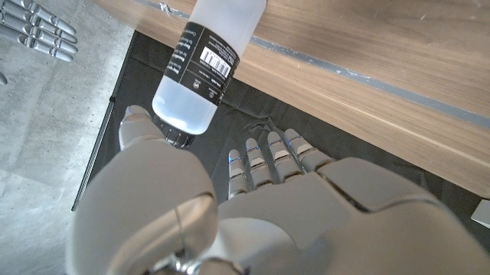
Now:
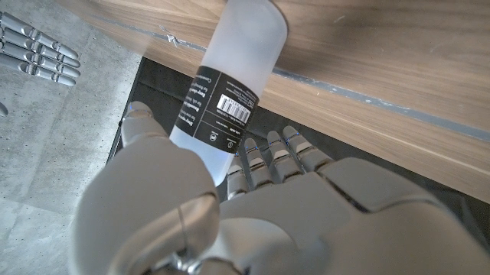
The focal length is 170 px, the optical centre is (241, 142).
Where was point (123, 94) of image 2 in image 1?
[114, 68]
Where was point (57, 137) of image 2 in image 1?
[45, 108]
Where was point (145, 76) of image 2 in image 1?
[137, 51]
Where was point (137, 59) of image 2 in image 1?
[129, 33]
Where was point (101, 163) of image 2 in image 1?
[91, 137]
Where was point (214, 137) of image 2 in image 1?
[197, 85]
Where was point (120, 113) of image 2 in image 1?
[111, 88]
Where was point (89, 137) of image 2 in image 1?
[79, 110]
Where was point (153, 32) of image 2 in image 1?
[146, 0]
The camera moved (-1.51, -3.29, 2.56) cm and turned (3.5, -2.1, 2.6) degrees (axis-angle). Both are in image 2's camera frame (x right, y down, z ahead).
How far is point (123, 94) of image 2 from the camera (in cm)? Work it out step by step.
Match in image 1: (114, 68)
Lens distortion: small, but non-square pixels can throw off triangulation
Depth ≈ 89.8 cm
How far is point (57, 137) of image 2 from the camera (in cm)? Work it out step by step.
Match in image 1: (45, 108)
Lens distortion: small
Without the rotation = (45, 108) rotated by (-3.5, 2.1, -2.6) degrees = (59, 128)
Parallax in y = 128 - 137 = -9 px, too small to triangulate
Depth ≈ 74.7 cm
